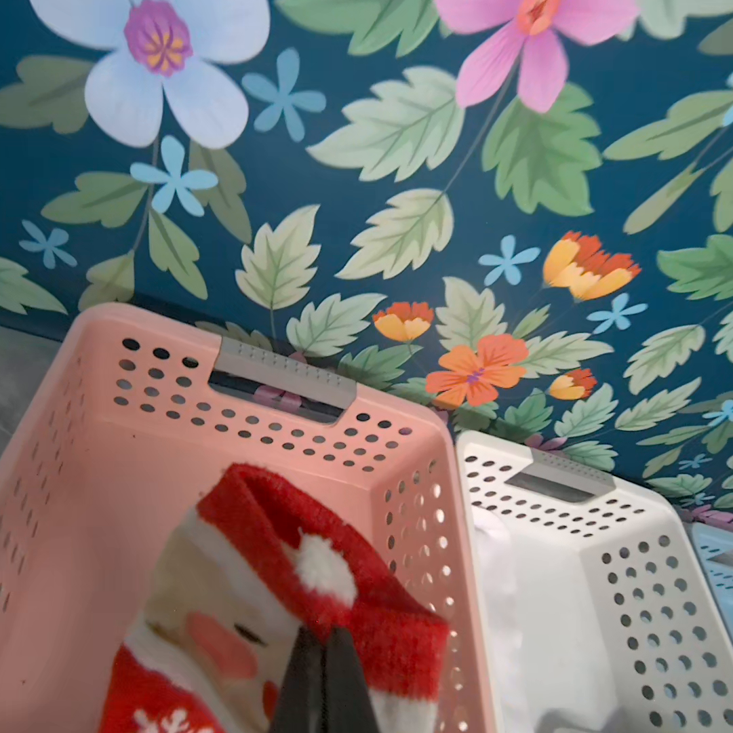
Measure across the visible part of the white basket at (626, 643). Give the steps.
Actual span ≈ 13.9 cm
Edges: (520, 660), (707, 583)
Span in the image = √((707 - 520)² + (660 - 583)²) = 202 px
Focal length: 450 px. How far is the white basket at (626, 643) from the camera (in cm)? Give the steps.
Distance = focal length · actual span / span in the image = 450 · 13.9 / 202 = 31.0 cm
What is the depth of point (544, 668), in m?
0.320
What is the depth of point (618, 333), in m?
0.314
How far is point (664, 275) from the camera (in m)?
0.275
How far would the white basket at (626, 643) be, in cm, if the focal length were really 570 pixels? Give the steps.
Distance = focal length · actual span / span in the image = 570 · 13.9 / 202 = 39.2 cm
